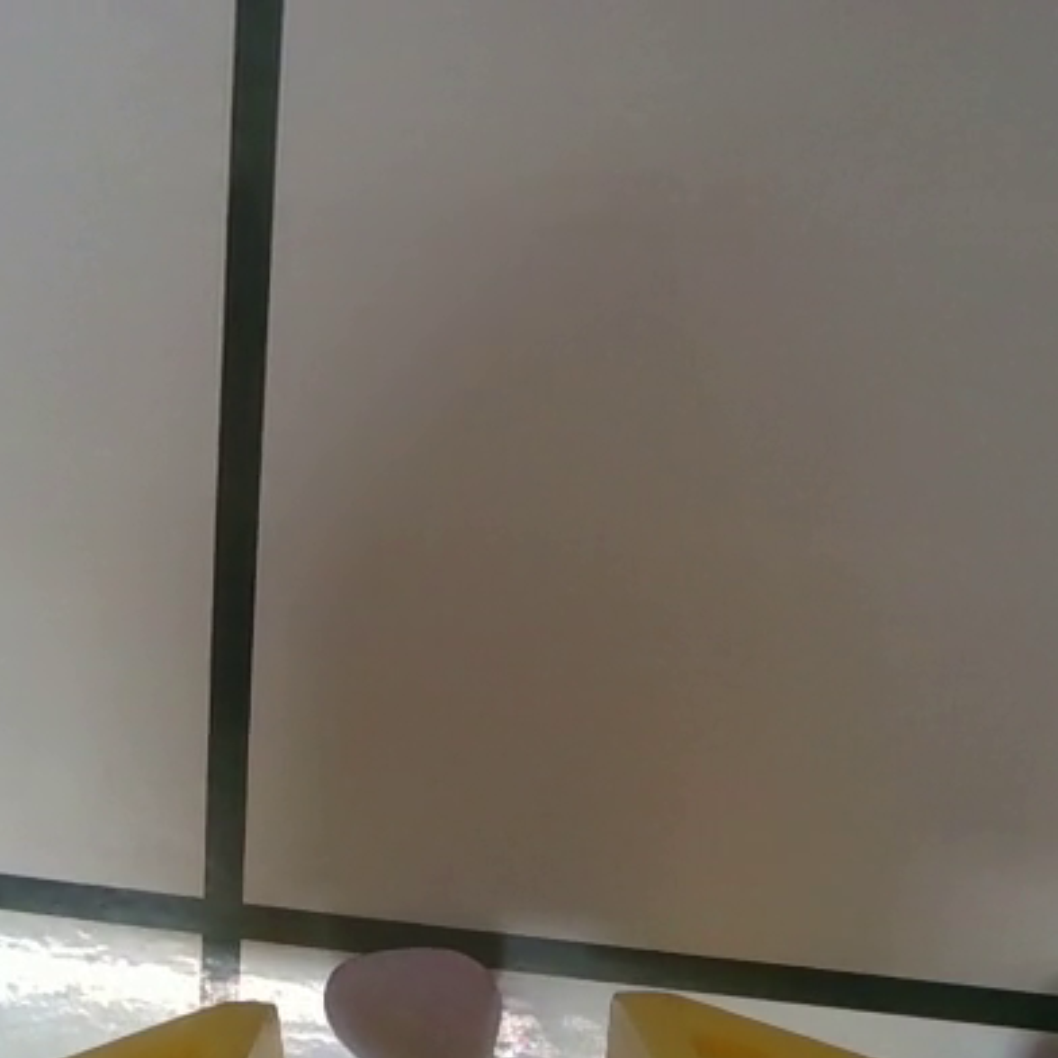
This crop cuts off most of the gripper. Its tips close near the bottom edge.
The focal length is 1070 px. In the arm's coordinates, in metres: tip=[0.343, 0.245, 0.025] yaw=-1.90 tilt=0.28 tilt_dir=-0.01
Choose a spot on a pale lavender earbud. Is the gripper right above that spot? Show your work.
Pale lavender earbud: pixel (411, 1010)
Where the gripper would land: (447, 1025)
Offset right in the image ≈ -0.003 m
Offset up in the image ≈ 0.001 m
Image right, in the arm's axes = (cos(yaw), sin(yaw)) = (cos(-1.90), sin(-1.90)) = (-0.323, -0.946)
Image up, in the arm's axes = (-sin(yaw), cos(yaw)) = (0.946, -0.323)
Move = offset right × image right + offset up × image up = -0.003 × (-0.323, -0.946) + 0.001 × (0.946, -0.323) = (0.002, 0.003) m
Goal = tip + move = (0.343, 0.245) + (0.002, 0.003) = (0.345, 0.248) m
Length of the move = √(0.002² + 0.003²) = 0.004 m
Lined up (within 0.02 m)? 0.004 < 0.02, so yes
